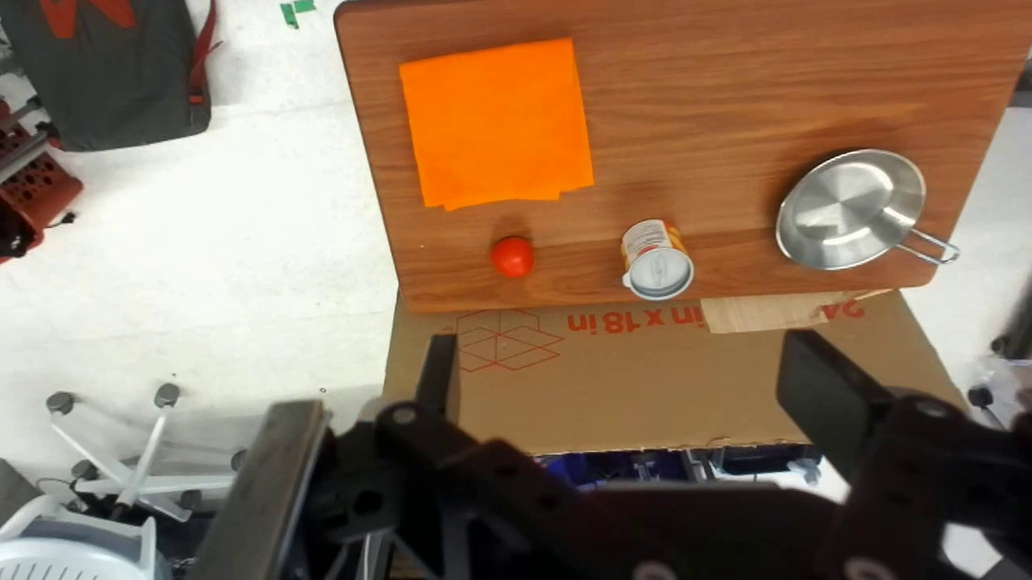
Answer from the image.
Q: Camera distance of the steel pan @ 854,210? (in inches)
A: 22.5 in
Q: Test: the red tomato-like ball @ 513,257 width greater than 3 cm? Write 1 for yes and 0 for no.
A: 1
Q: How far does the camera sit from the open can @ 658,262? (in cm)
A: 56.3 cm
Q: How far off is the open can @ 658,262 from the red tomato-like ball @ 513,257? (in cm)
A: 14.6 cm
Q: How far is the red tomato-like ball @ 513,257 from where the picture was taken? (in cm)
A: 61.1 cm
